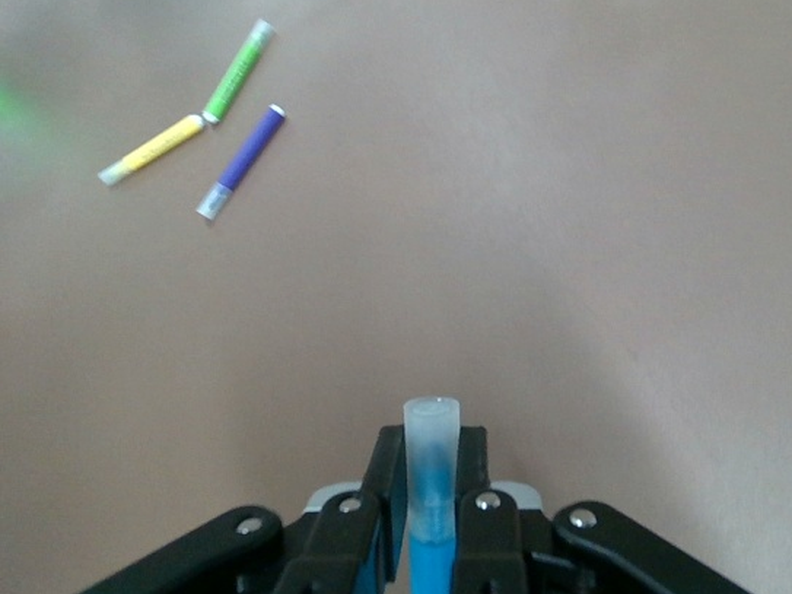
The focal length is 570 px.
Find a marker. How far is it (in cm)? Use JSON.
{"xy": [248, 153], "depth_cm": 56.0}
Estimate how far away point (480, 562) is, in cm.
9.1
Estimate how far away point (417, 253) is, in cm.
46.3
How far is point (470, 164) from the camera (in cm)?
48.1
